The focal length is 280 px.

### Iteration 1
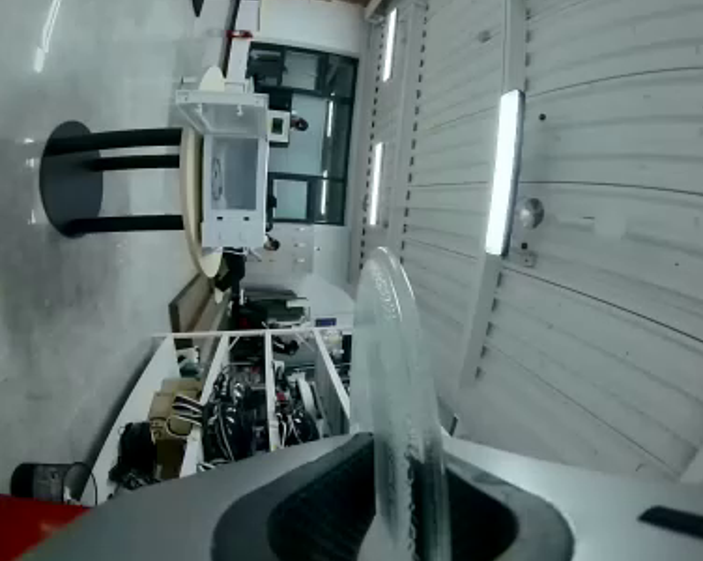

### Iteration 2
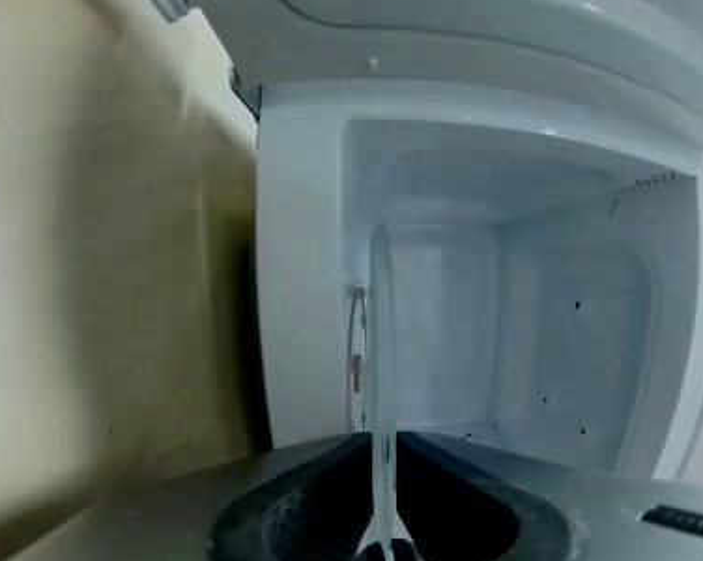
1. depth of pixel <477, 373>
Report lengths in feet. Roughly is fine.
Approximately 1 ft.
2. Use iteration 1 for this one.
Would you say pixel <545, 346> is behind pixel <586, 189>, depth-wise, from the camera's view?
Yes.
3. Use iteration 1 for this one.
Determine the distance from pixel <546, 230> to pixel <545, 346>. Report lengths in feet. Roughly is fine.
Approximately 3 ft.
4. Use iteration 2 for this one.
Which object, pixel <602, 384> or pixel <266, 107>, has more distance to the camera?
Pixel <602, 384>.
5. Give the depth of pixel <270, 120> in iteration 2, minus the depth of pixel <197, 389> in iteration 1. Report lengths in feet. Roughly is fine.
-6 ft.
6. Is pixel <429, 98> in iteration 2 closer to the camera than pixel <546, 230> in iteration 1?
Yes.
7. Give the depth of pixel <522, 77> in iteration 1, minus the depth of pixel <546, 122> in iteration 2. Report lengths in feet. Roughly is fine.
6 ft.
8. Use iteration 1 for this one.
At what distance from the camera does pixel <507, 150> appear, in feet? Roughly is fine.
Approximately 6 ft.
